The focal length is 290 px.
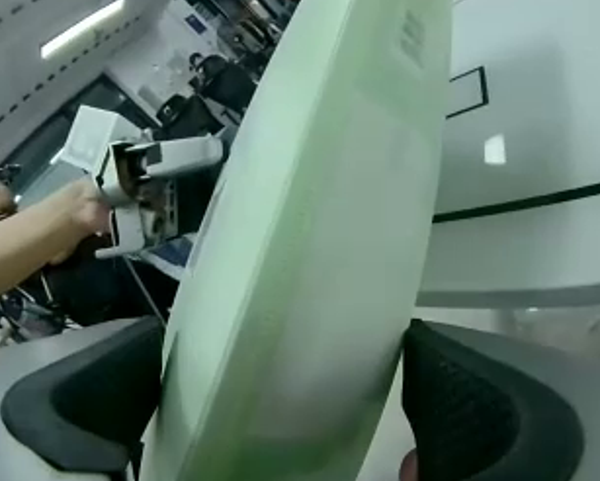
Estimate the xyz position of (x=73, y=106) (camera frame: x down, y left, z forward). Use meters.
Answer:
(-1.943, 3.585, 3.571)

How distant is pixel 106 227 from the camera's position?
0.291m

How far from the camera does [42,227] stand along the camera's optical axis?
278mm

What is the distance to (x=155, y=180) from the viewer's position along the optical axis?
28.0 centimetres

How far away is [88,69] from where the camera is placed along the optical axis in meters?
3.454

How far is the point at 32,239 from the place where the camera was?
0.914ft

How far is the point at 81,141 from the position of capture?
25.2 centimetres

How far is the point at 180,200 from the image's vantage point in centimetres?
30.9

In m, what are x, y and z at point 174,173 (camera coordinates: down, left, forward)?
(-0.059, 0.115, 0.252)

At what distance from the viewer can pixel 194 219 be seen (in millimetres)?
327

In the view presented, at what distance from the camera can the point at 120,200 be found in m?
0.261

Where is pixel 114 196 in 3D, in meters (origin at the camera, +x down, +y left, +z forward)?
(-0.037, 0.181, 0.256)
